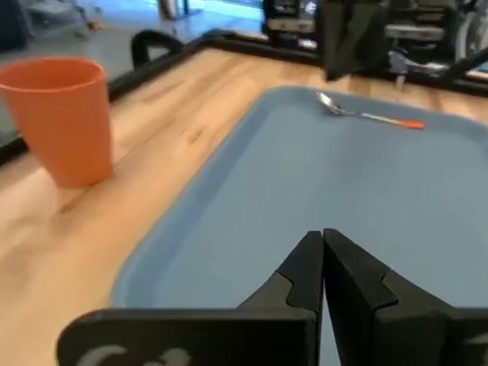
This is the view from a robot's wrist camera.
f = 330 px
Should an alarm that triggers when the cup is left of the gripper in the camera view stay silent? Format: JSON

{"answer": "no"}

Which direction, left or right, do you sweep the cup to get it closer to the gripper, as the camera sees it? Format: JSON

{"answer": "right"}

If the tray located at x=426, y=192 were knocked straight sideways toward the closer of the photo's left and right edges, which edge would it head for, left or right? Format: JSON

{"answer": "right"}

